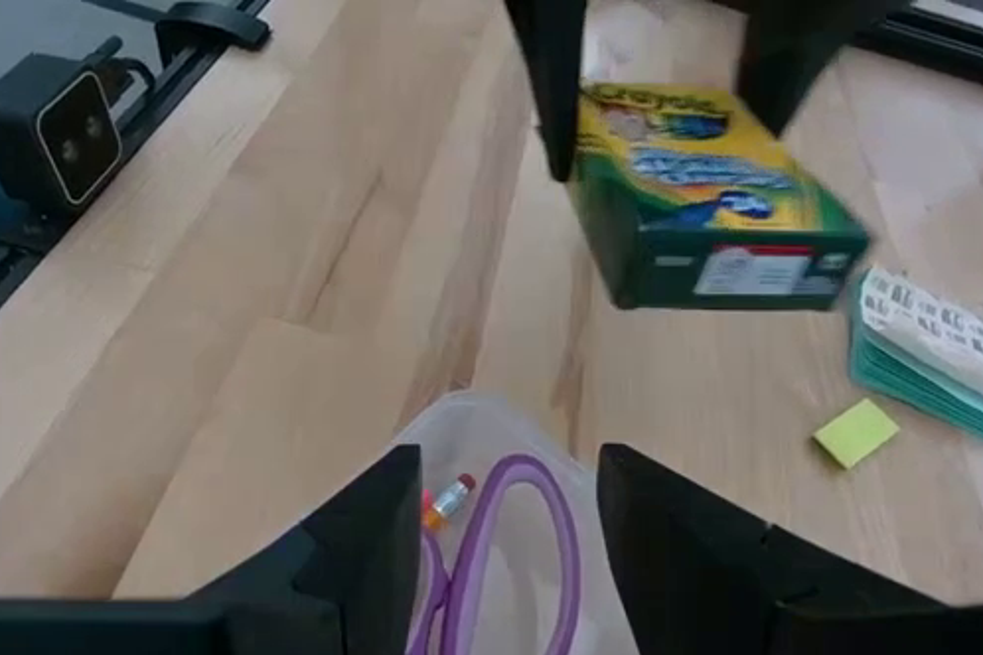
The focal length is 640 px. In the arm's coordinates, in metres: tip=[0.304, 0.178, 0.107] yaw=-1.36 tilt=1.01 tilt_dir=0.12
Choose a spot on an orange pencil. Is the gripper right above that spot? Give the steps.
Orange pencil: pixel (445, 504)
Spot straight below the gripper: (431, 618)
Gap right in the picture ≈ 0.006 m
Gap up in the picture ≈ 0.045 m
Picture right, in the arm's axes = (cos(yaw), sin(yaw)) = (cos(-1.36), sin(-1.36)) = (0.209, -0.978)
Picture up, in the arm's axes = (-sin(yaw), cos(yaw)) = (0.978, 0.209)
Move = gap right × picture right + gap up × picture up = 0.006 × (0.209, -0.978) + 0.045 × (0.978, 0.209) = (0.045, 0.004) m
Target = tip + move = (0.304, 0.178) + (0.045, 0.004) = (0.349, 0.182) m
Distance to move = √(0.045² + 0.004²) = 0.045 m
Lined up (within 0.02 m)? 0.045 ≥ 0.02, so no
